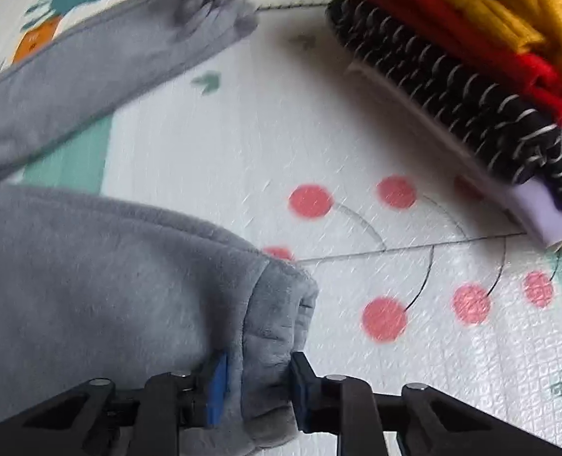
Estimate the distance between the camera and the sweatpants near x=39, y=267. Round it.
Close to 17 centimetres.
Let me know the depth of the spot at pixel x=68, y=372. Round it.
Depth: 15 centimetres.
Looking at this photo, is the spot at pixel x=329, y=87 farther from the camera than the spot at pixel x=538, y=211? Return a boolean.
true
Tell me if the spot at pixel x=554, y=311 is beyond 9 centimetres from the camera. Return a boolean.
true
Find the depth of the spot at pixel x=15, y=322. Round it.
Around 16 centimetres.
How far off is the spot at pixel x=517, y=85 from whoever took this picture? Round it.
That's 16 centimetres.
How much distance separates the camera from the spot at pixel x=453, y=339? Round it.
The depth is 17 centimetres.
